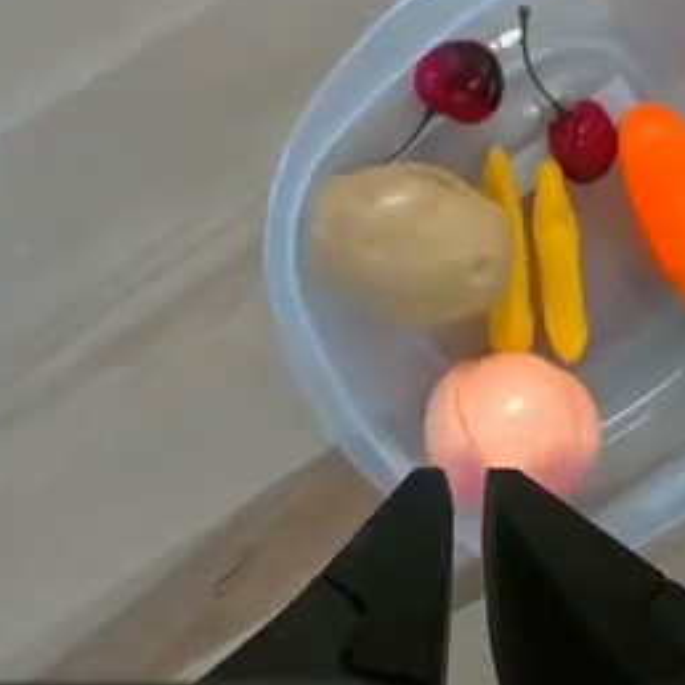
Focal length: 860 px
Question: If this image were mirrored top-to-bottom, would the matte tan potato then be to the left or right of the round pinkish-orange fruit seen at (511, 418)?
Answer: left

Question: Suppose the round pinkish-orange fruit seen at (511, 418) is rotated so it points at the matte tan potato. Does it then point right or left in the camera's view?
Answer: left

